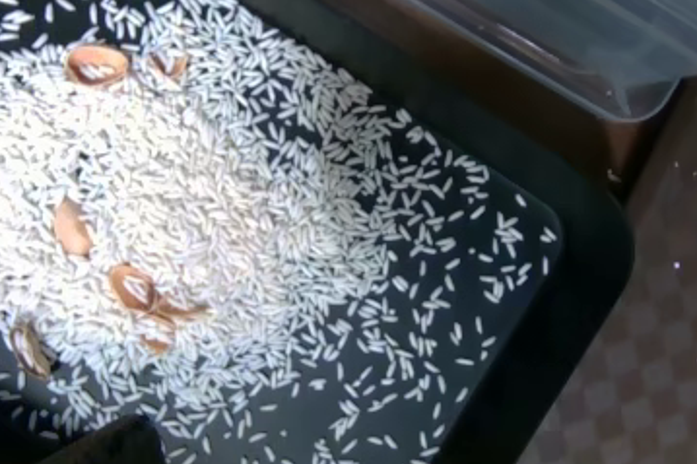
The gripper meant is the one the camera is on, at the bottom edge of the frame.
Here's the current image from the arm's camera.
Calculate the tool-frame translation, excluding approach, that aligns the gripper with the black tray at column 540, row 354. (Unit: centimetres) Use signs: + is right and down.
[3.8, 7.4]

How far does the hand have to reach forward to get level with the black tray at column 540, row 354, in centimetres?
11.8

